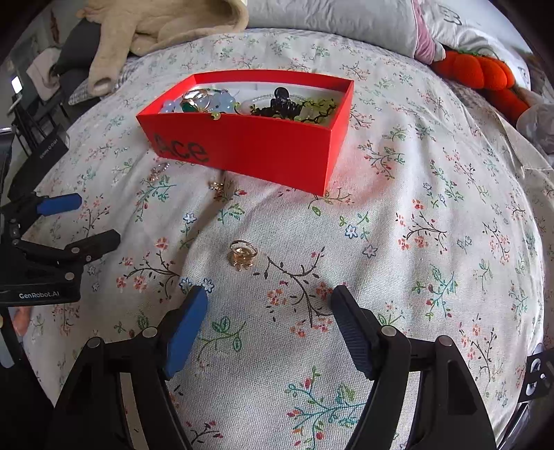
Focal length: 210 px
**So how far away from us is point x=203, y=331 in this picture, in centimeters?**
It's roughly 10 centimeters from the lens.

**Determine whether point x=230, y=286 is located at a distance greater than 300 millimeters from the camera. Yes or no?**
No

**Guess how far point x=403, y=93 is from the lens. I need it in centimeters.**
Close to 26 centimeters.

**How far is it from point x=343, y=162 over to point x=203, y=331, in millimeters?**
It's about 165 millimeters.

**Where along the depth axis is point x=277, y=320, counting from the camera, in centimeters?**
I'd say 11 centimeters.

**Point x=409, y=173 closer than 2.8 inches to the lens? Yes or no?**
No

